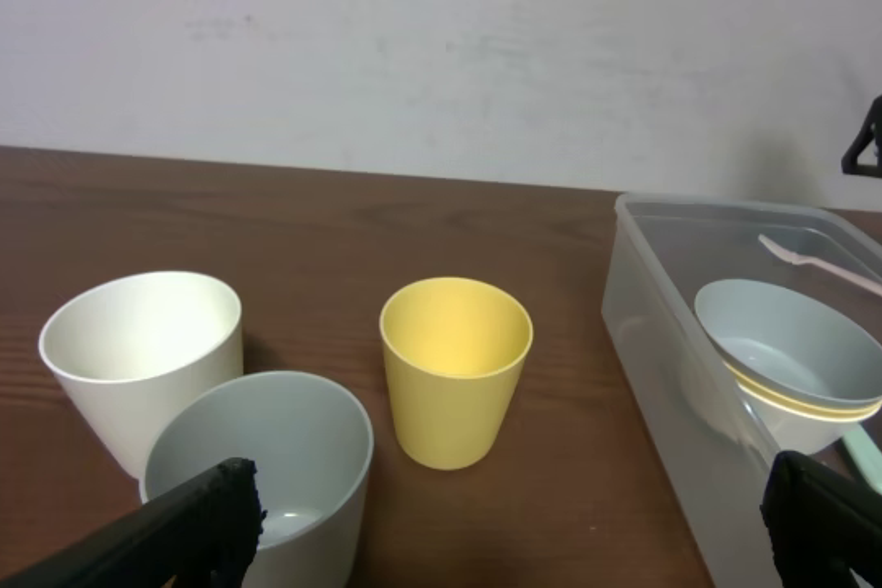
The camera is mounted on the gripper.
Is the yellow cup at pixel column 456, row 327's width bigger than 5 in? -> No
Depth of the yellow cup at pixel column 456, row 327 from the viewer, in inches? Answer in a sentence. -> The yellow cup at pixel column 456, row 327 has a depth from the camera of 11.9 in.
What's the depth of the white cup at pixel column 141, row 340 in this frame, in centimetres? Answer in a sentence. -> The z-distance from the camera to the white cup at pixel column 141, row 340 is 26.6 cm.
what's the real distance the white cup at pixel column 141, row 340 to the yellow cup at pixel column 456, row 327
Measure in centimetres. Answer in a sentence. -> The actual distance between the white cup at pixel column 141, row 340 and the yellow cup at pixel column 456, row 327 is close to 16.1 cm.
